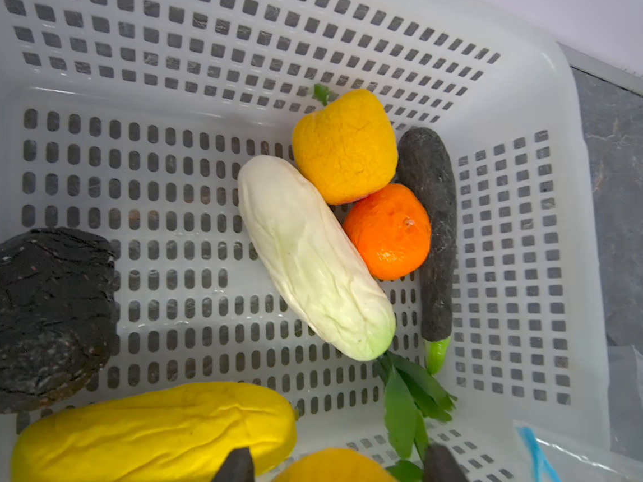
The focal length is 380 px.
Should the camera swing right or left to carry the white perforated basket located at [27, 76] away from the centre of the view?
Right
Reading the photo right to left like a line of Arabic text, do you come to the white perforated basket located at [27, 76] before or after the photo's centre?
After
